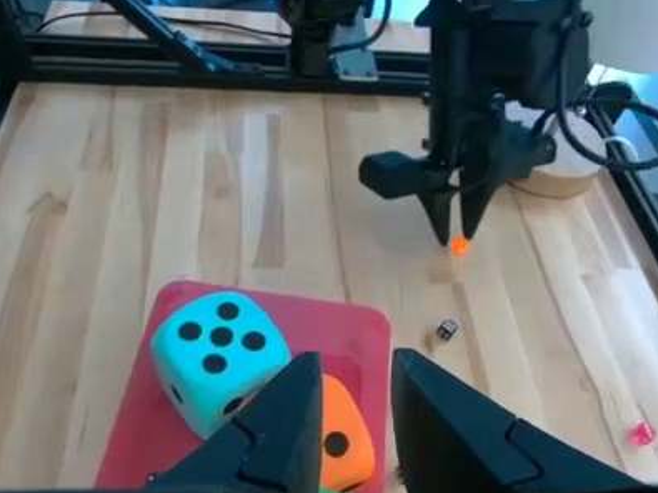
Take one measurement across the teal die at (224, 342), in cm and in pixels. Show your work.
Actual size ≈ 9.3 cm
Opposite edges: (168, 396), (260, 309)
Size in pixels = sqrt((260 - 168)^2 + (396 - 309)^2) = 127 px
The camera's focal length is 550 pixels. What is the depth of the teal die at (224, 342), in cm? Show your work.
Distance = focal length * actual size / size in pixels = 550 * 9.3 / 127 = 40.3 cm
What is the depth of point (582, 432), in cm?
46.6
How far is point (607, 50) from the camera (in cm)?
48.9
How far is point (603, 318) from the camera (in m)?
0.54
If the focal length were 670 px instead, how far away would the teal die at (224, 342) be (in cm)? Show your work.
Distance = focal length * actual size / size in pixels = 670 * 9.3 / 127 = 49.1 cm
